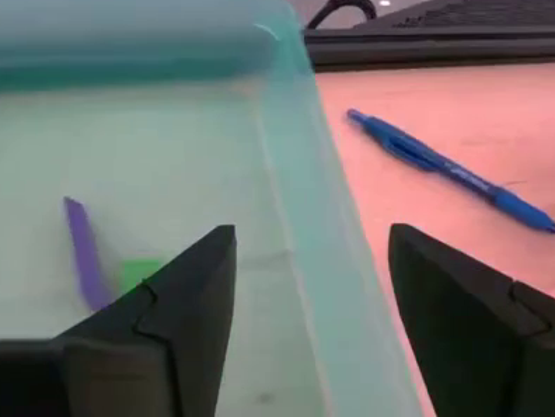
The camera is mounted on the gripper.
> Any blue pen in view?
Yes.
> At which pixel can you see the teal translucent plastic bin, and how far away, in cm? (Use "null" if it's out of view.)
(304, 164), 25.6cm
